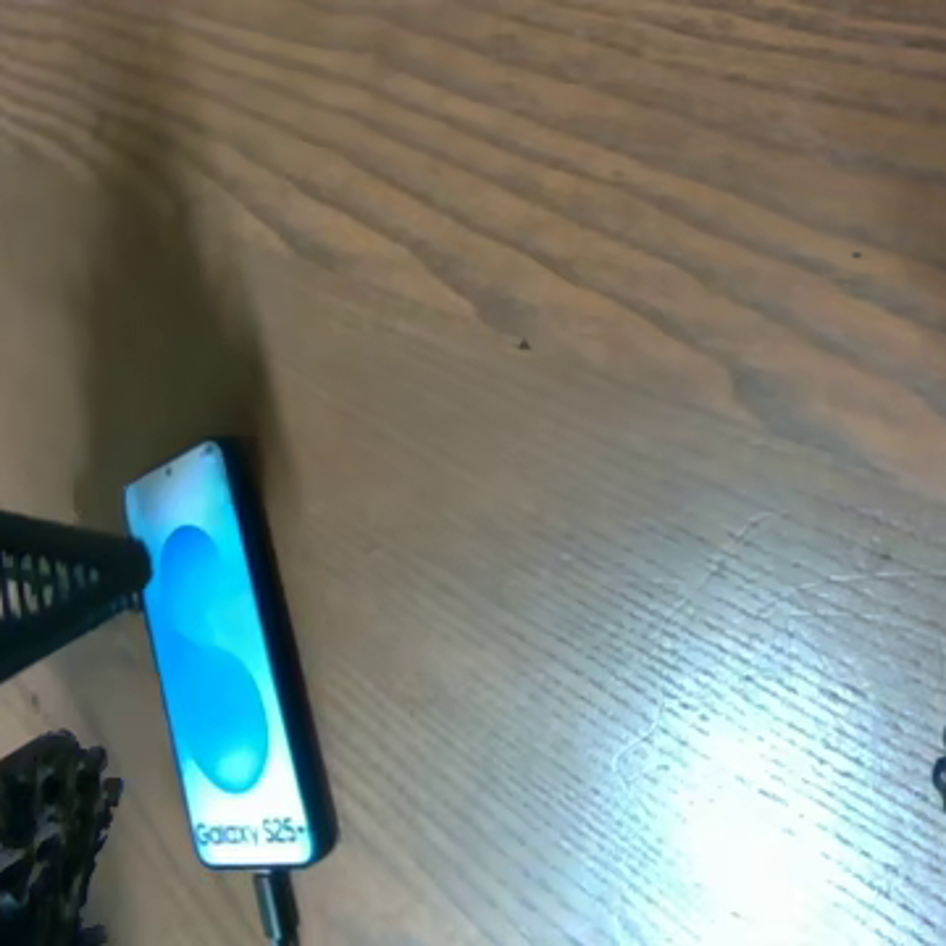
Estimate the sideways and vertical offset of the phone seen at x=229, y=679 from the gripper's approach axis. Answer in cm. left 9.6 centimetres, then down 12.9 centimetres
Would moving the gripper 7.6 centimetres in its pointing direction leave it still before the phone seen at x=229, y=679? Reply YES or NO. YES
